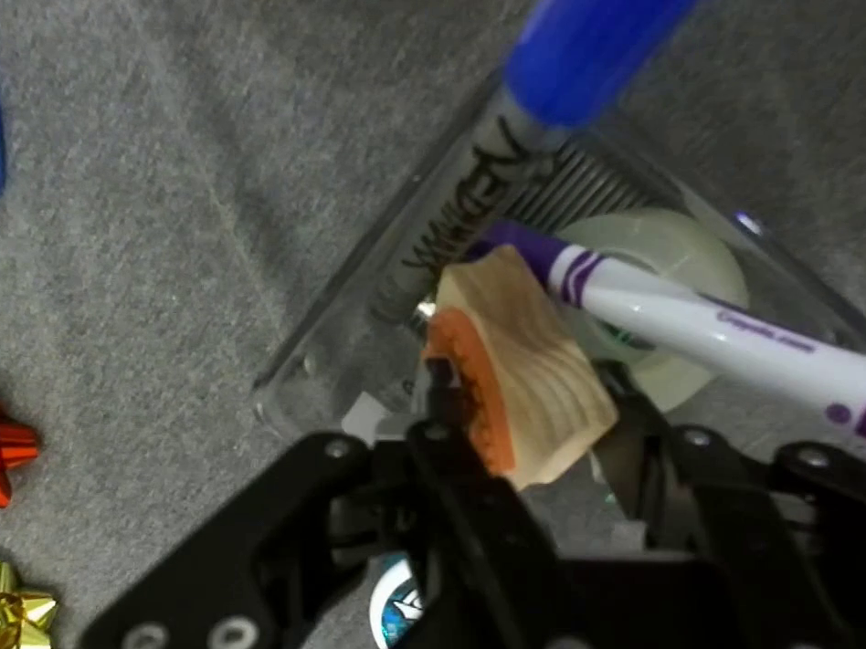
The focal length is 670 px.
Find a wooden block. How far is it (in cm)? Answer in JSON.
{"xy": [545, 412], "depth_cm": 13.4}
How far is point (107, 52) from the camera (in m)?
0.207
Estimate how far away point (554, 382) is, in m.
0.136
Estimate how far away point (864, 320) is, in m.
0.193
